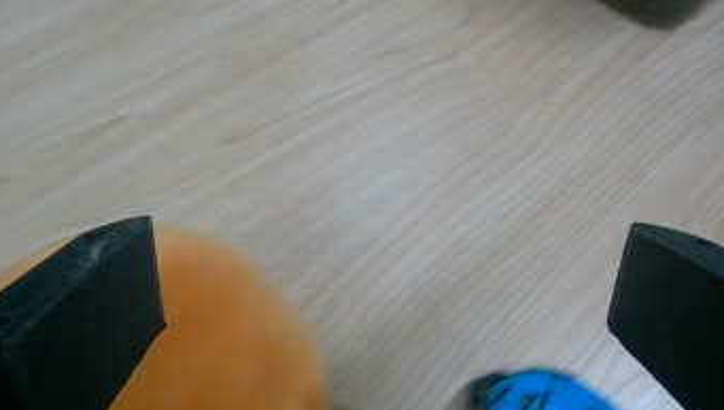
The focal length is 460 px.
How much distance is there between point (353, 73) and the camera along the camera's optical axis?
0.302 meters

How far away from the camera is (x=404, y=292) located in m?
0.227

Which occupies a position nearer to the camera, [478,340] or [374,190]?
[478,340]

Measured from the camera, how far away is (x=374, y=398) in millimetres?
200

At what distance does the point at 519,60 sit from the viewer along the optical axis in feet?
1.048

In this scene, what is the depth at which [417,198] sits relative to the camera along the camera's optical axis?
256 mm

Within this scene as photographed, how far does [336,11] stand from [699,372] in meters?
0.316

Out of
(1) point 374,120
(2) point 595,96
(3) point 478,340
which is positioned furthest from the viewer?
(2) point 595,96

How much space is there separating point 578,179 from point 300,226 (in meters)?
0.162

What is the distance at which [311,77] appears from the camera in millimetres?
298

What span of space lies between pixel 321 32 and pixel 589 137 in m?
0.186

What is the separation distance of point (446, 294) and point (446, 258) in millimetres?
20

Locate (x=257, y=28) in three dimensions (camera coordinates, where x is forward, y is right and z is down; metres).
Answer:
(0.319, -0.072, -0.121)

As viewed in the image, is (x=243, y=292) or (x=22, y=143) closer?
(x=243, y=292)

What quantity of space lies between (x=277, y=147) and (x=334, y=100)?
0.164 feet

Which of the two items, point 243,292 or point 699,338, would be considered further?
point 243,292

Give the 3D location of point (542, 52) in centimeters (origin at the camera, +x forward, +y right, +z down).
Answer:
(32.6, 12.4, -10.5)

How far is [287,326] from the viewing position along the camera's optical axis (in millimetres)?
213

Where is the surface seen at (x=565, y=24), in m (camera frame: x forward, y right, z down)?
(0.343, 0.147, -0.130)

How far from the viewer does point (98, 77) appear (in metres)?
0.286

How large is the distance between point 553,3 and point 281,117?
229mm

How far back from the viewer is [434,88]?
11.83 inches

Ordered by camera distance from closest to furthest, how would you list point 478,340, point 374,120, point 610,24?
1. point 478,340
2. point 374,120
3. point 610,24
